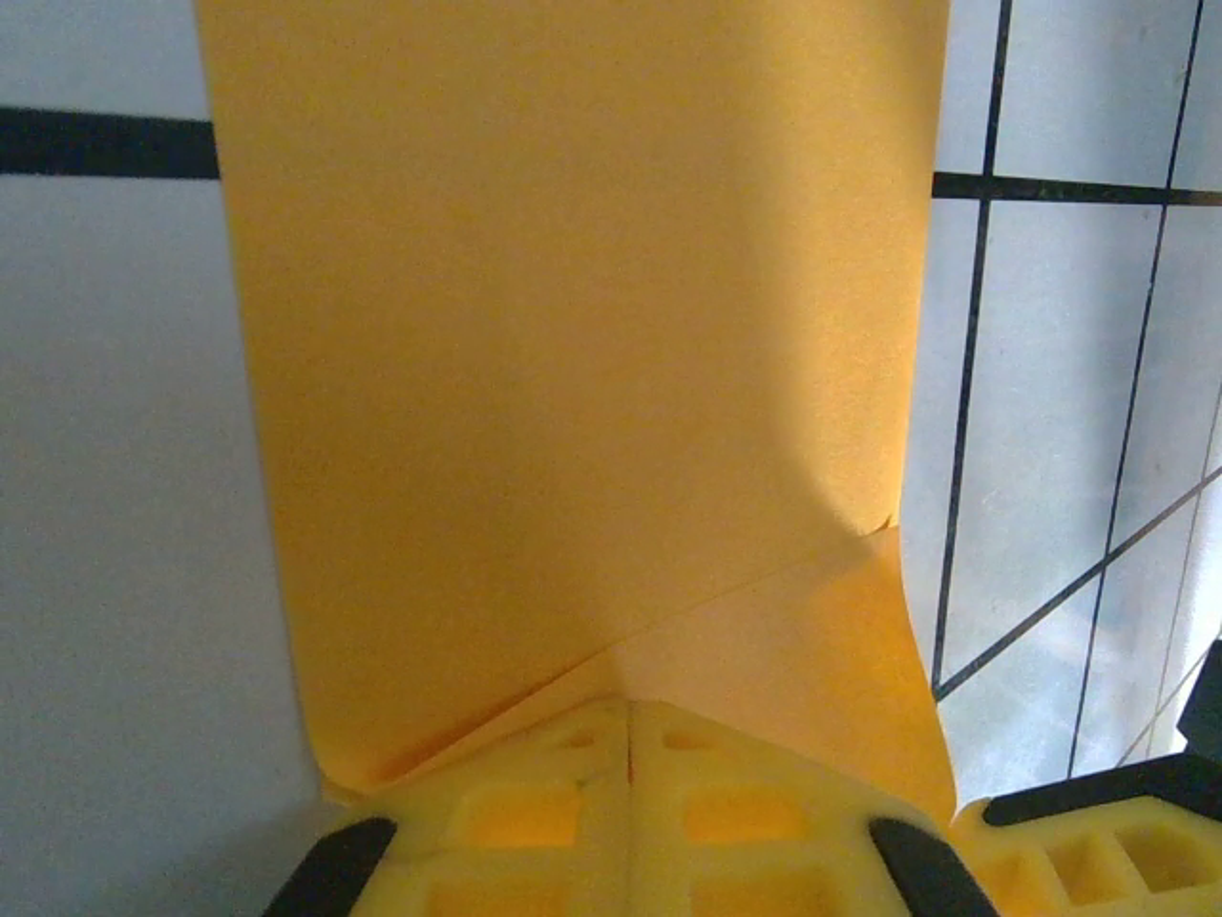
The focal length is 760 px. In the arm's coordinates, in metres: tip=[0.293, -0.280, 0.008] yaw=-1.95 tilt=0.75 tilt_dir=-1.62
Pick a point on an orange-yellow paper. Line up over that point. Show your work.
Orange-yellow paper: pixel (579, 256)
Where the gripper would land: (613, 734)
Offset right in the image ≈ -0.006 m
Offset up in the image ≈ 0.058 m
Image right, in the arm's axes = (cos(yaw), sin(yaw)) = (cos(-1.95), sin(-1.95)) = (-0.370, -0.929)
Image up, in the arm's axes = (-sin(yaw), cos(yaw)) = (0.929, -0.370)
Move = offset right * image right + offset up * image up = -0.006 * (-0.370, -0.929) + 0.058 * (0.929, -0.370) = (0.056, -0.016) m
New position = tip + move = (0.293, -0.280) + (0.056, -0.016) = (0.349, -0.296) m
Distance to move = sqrt(0.056^2 + (-0.016)^2) = 0.058 m
Already lined up (within 0.02 m)? 0.058 >= 0.02, so no
